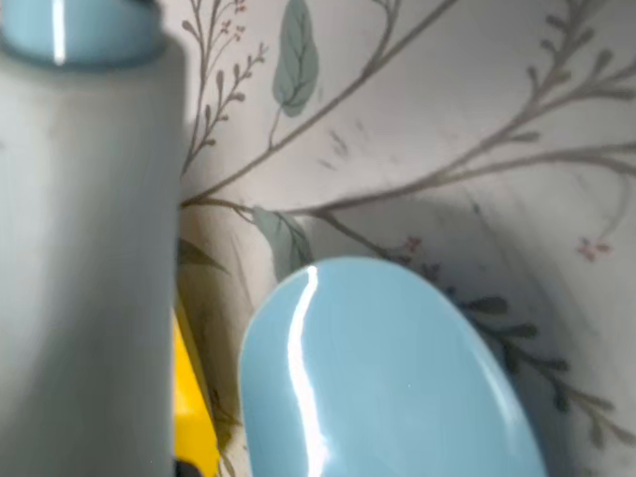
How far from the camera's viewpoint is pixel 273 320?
6.49 inches

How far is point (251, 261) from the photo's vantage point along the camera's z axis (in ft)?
0.624

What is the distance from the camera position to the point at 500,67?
5.68 inches

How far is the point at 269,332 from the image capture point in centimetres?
16.6

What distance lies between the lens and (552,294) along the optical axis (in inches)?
5.76

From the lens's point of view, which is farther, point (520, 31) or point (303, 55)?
point (303, 55)

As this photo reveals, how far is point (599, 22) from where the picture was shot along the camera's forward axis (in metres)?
0.134

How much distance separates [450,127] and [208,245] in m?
0.081

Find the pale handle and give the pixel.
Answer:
(74,267)

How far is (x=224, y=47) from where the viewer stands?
186 millimetres

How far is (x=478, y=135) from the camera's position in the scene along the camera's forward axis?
14.9cm

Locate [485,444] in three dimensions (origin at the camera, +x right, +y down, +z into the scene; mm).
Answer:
(27, 34, 142)

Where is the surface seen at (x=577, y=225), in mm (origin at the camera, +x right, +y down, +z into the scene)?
(44, -4, 142)

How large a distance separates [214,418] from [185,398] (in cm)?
1.6

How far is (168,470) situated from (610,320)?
0.095 metres

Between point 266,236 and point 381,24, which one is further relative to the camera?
point 266,236

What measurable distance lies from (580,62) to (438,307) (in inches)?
1.93

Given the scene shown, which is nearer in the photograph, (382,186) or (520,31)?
(520,31)
